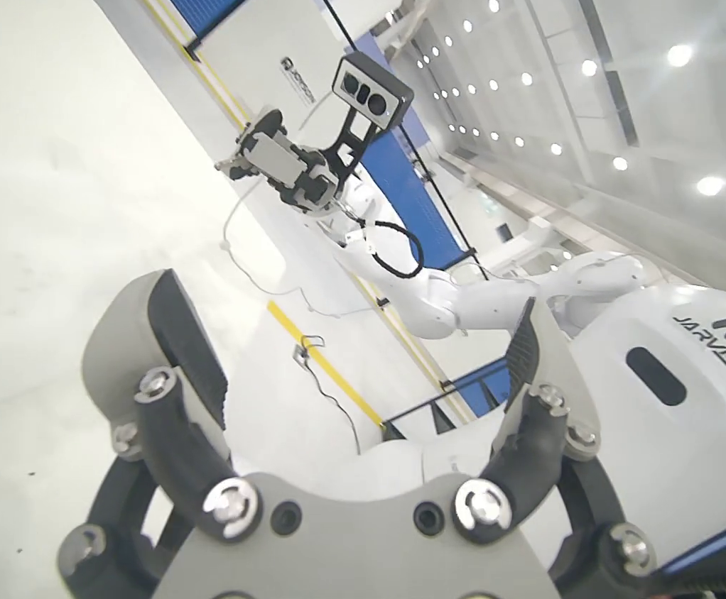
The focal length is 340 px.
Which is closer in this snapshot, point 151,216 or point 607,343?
point 607,343

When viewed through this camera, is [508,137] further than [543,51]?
Yes

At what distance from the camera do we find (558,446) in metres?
0.076

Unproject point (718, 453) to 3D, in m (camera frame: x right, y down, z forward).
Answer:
(0.275, 0.120, 0.244)

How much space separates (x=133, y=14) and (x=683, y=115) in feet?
17.707

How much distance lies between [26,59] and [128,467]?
0.524 meters

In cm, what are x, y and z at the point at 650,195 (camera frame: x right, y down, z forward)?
(412.9, -148.5, 462.1)

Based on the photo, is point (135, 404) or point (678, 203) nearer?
point (135, 404)

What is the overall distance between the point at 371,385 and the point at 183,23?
10.036ft

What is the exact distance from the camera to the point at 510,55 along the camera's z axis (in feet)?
17.742

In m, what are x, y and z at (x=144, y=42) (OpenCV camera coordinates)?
(-1.379, -1.612, 1.972)

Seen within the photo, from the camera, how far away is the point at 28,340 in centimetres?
24.7

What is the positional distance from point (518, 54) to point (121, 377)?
7.065 m

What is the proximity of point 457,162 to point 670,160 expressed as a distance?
3.485 m

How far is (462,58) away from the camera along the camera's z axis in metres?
6.297

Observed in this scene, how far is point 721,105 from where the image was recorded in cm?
308.2

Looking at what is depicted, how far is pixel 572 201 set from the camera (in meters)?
5.924

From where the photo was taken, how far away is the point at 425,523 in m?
0.064

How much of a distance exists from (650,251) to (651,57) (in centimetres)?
281.4

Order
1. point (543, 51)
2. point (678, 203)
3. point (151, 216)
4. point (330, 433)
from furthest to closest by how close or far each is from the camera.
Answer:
1. point (543, 51)
2. point (678, 203)
3. point (330, 433)
4. point (151, 216)

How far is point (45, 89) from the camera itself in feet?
1.152

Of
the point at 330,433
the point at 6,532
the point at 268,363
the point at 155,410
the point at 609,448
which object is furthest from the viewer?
the point at 330,433

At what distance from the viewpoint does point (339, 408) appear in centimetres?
203.7
